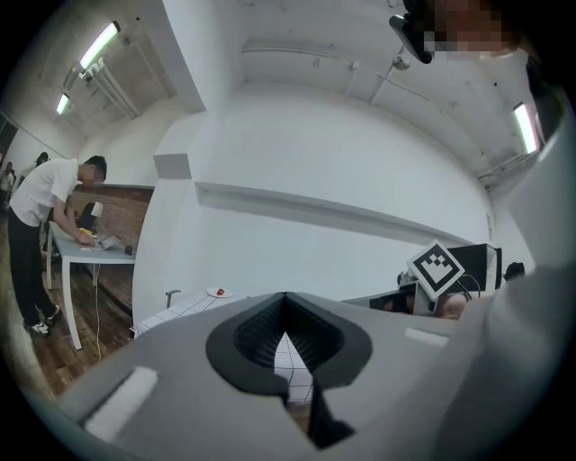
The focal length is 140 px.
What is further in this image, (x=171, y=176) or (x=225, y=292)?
(x=171, y=176)

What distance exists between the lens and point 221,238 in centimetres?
99.9

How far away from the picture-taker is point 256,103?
1118mm

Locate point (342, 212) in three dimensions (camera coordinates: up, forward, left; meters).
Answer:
(0.135, 1.082, -0.459)

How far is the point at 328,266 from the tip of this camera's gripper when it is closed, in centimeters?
97.1

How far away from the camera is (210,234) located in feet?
3.280

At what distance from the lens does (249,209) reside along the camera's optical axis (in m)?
1.054

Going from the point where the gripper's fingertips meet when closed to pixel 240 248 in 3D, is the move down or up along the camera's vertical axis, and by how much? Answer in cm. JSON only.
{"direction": "down", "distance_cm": 9.7}

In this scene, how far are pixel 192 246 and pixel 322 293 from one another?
1102mm

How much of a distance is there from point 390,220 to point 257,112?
1617 mm

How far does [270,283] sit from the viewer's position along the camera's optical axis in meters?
0.953

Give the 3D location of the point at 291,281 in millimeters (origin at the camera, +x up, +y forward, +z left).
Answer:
(-393, 963, -28)

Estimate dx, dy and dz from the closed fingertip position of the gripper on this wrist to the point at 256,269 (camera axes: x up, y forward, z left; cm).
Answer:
(-25.4, 85.8, 23.3)

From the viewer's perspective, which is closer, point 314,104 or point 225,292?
point 225,292

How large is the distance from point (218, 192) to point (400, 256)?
173.5cm

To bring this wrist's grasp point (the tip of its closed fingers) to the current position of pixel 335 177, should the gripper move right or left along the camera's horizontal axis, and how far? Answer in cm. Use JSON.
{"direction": "right", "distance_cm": 35.9}

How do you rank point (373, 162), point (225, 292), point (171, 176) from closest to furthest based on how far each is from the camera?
point (225, 292) < point (171, 176) < point (373, 162)

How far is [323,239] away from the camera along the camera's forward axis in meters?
1.036

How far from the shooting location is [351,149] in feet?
3.439

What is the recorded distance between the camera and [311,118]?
1.101 meters

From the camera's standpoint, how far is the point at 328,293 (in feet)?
3.138

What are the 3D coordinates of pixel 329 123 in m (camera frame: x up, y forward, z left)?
(1.019, 1.099, -0.414)

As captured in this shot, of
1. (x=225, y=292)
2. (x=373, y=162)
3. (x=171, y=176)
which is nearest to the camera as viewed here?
(x=225, y=292)

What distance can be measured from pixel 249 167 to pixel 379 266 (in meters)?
1.338

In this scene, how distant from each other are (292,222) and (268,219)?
184 mm

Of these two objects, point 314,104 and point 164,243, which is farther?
point 314,104

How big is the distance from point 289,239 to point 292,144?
0.775 m
